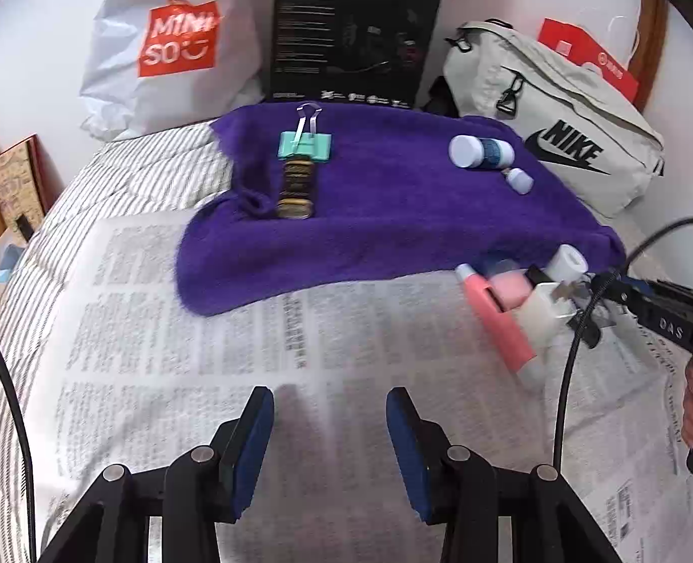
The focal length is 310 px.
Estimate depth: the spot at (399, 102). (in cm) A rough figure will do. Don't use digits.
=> thirty-nine centimetres
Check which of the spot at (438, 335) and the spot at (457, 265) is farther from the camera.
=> the spot at (457, 265)
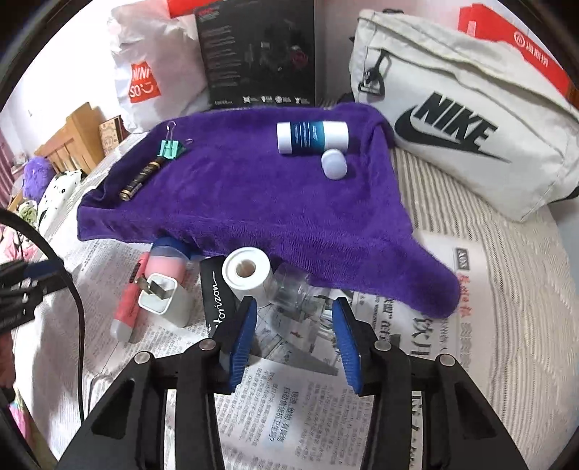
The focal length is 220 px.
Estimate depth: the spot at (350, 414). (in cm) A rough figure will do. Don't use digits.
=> ten centimetres
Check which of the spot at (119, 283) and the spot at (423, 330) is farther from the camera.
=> the spot at (119, 283)
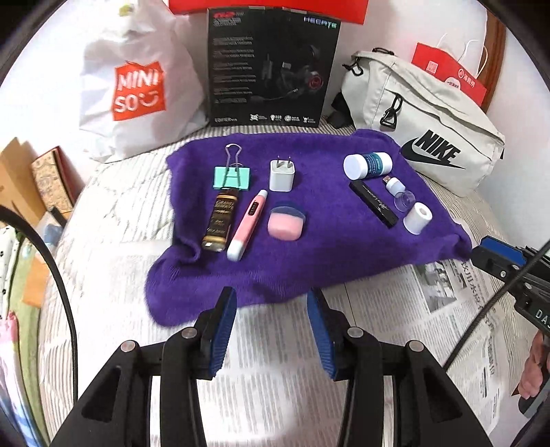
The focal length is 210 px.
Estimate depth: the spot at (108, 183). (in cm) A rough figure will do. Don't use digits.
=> twenty-five centimetres
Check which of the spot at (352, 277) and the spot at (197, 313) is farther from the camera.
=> the spot at (352, 277)
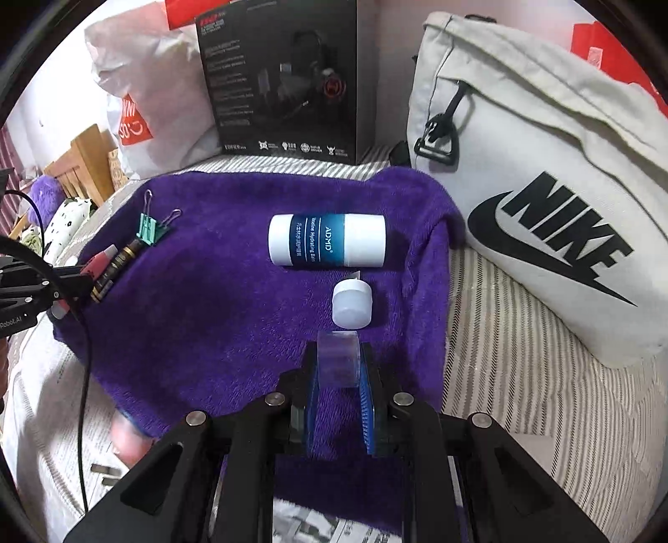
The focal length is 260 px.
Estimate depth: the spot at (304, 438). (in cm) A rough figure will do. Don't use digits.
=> six centimetres
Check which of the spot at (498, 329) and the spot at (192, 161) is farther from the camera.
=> the spot at (192, 161)
